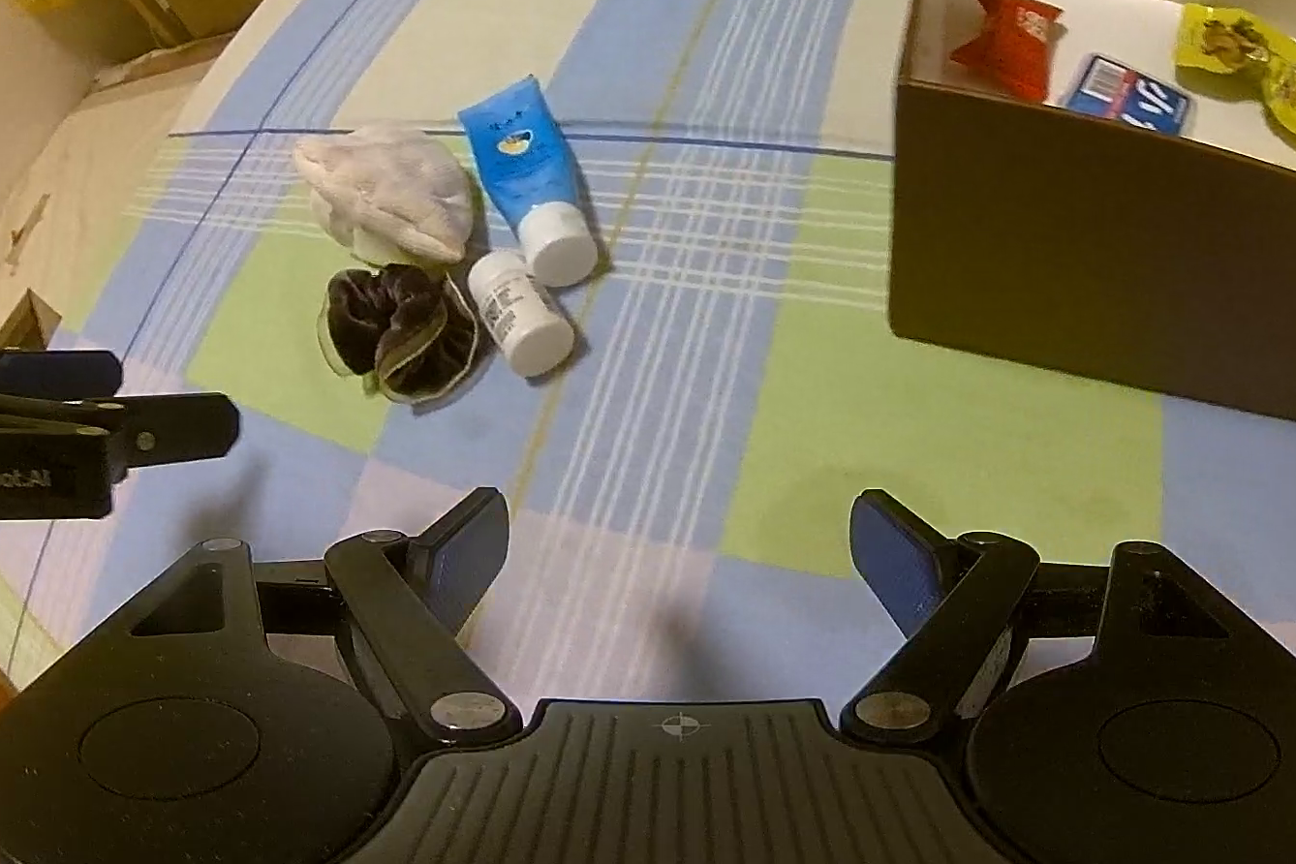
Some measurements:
**Question:** Starting from the centre of the picture, which direction leads away from the box at [1165, 259], left or right?
**Answer:** left

**Question:** In image coordinates where y increases downward, which object has the bigger y value: the white bottle at [521, 314] or the tube at [527, 181]?
**Answer:** the white bottle

